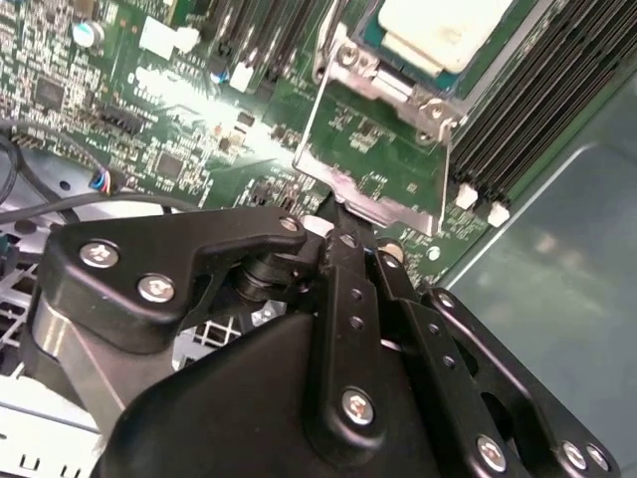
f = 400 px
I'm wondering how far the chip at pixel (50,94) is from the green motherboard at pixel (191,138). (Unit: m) 0.063m
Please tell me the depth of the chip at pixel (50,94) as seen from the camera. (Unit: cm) 17.4cm
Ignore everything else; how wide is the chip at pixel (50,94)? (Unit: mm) 12mm
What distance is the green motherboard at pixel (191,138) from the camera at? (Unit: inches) 7.3in
